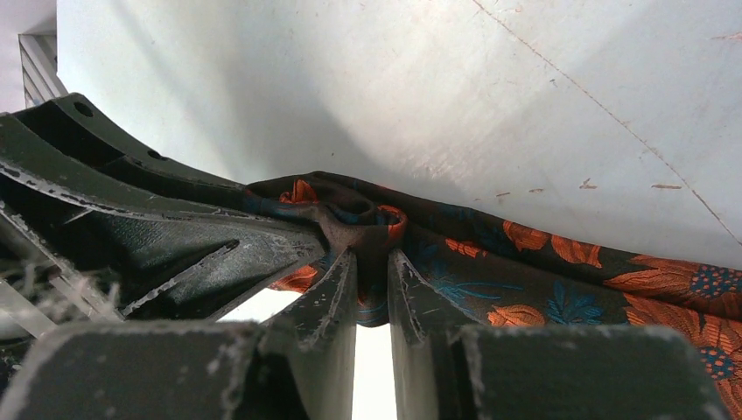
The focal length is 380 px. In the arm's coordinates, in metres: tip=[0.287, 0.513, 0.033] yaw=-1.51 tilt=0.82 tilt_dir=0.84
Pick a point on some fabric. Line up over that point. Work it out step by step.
Fabric: pixel (521, 276)
Spot straight below the gripper: (372, 255)
Gap right in the image: about 0.054 m
Gap up in the image: about 0.005 m, ignoring height (the point only appears below the landing spot because of the viewpoint)
Image right, in the arm's axes = (cos(yaw), sin(yaw)) = (cos(-1.51), sin(-1.51)) = (0.061, -0.998)
Image up, in the arm's axes = (-sin(yaw), cos(yaw)) = (0.998, 0.061)
Move = gap right * image right + gap up * image up = 0.054 * (0.061, -0.998) + 0.005 * (0.998, 0.061) = (0.008, -0.054) m
Goal = tip + move = (0.287, 0.513) + (0.008, -0.054) = (0.295, 0.459) m
Distance to move = sqrt(0.008^2 + (-0.054)^2) = 0.055 m
Already lined up (within 0.02 m)? 0.055 >= 0.02, so no
